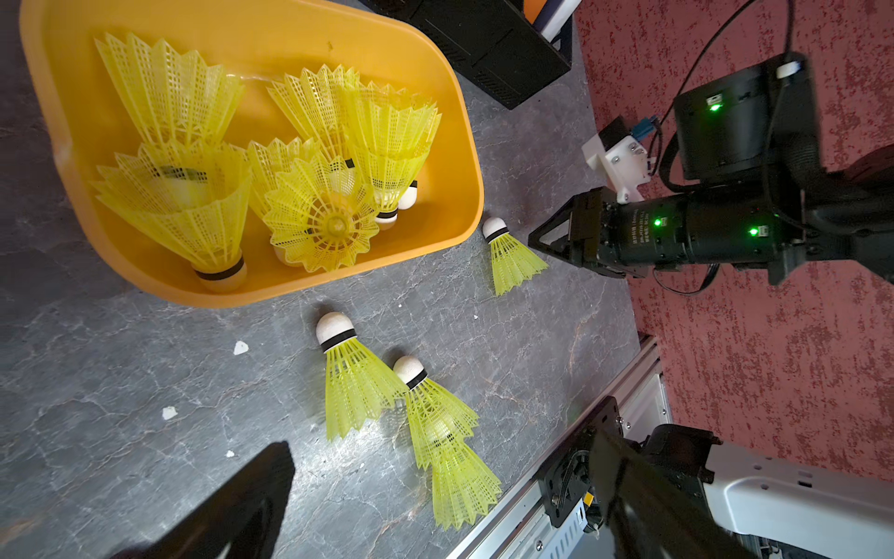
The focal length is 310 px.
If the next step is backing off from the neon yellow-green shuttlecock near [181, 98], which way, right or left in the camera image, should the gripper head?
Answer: right
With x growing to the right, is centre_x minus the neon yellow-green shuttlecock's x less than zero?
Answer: no
